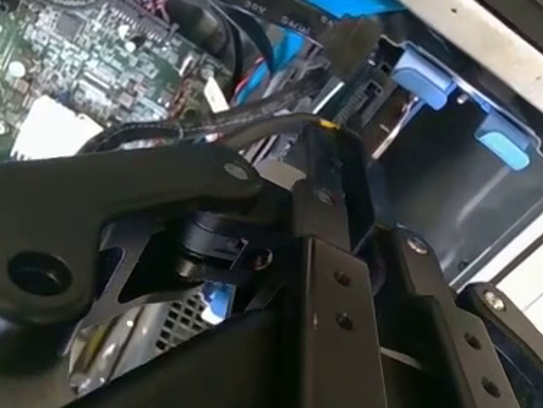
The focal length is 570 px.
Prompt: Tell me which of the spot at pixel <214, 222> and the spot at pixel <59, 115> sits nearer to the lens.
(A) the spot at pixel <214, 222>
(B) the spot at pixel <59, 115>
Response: A

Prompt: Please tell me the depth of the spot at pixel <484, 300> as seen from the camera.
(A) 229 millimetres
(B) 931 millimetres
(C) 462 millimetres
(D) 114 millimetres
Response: D

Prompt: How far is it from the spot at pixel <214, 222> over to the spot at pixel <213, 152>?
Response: 15 millimetres

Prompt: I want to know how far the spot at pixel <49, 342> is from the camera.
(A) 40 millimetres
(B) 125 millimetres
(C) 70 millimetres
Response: C

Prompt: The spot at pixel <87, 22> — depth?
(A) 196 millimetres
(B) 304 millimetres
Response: B

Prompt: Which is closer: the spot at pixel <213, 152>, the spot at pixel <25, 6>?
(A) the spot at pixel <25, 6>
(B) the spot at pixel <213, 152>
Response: B

